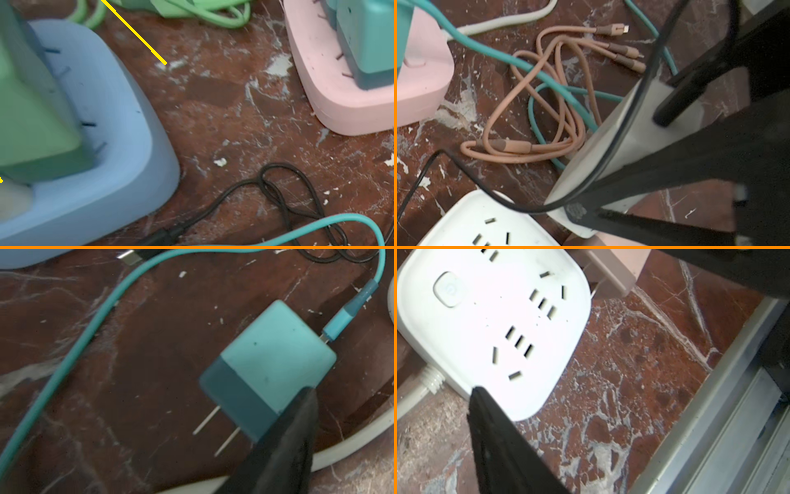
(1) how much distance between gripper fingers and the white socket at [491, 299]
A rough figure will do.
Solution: Looks like 78mm.
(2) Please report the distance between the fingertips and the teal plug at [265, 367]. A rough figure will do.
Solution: My estimate: 62mm.
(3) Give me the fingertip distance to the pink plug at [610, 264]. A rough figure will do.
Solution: Looks like 162mm.
